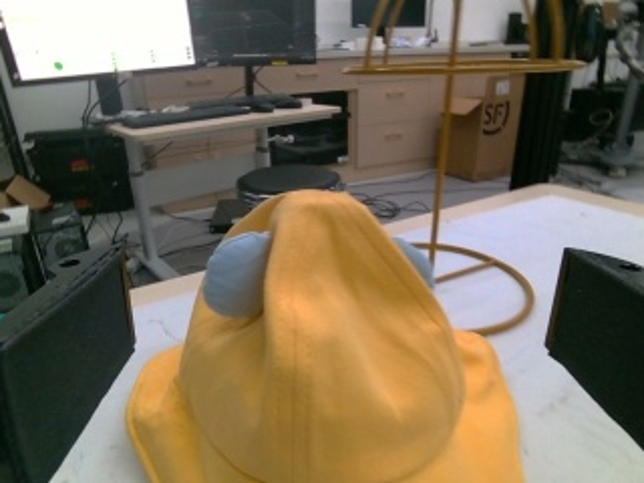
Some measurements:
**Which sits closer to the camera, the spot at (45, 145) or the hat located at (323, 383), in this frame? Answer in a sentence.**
Of the hat located at (323, 383) and the spot at (45, 145), the one nearer the lens is the hat located at (323, 383).

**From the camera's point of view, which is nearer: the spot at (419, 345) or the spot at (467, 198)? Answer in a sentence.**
In this photo, of the spot at (419, 345) and the spot at (467, 198), the one closer to the camera is the spot at (419, 345).

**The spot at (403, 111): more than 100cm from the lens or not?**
Yes

